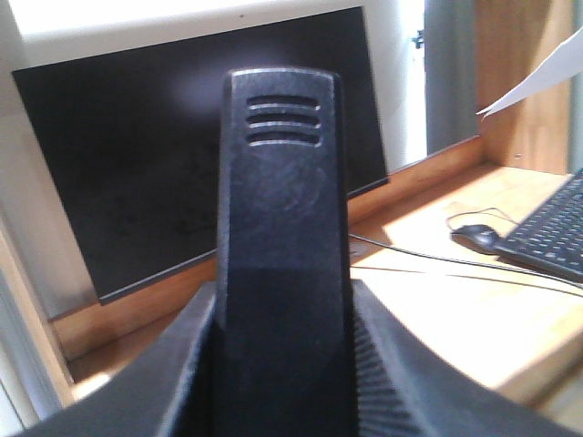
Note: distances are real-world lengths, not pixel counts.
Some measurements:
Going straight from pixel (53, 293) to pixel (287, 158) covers 778 mm.
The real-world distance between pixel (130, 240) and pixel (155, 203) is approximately 60 mm.
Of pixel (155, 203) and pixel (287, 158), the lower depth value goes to pixel (287, 158).
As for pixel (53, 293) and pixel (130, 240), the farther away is pixel (53, 293).
